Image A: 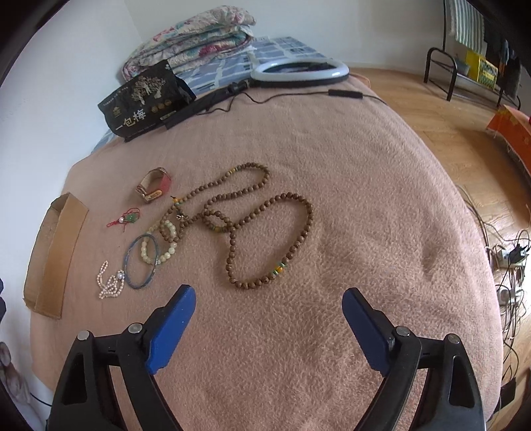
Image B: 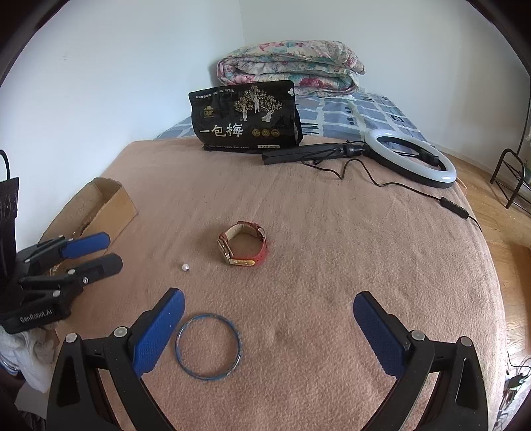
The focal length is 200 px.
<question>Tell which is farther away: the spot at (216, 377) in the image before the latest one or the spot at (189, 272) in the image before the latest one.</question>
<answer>The spot at (189, 272) in the image before the latest one lies farther out.</answer>
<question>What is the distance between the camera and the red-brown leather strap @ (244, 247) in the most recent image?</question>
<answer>Approximately 25.0cm.</answer>
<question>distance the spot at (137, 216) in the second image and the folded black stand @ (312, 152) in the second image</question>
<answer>I get 34.7cm.</answer>
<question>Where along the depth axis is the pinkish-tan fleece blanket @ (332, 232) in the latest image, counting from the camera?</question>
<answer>Close to 25.4cm.</answer>
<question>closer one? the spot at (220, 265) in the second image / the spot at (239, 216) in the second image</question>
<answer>The spot at (220, 265) in the second image, it seems.</answer>
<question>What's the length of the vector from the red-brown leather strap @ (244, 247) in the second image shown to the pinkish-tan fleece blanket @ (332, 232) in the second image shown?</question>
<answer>I get 11.4cm.</answer>
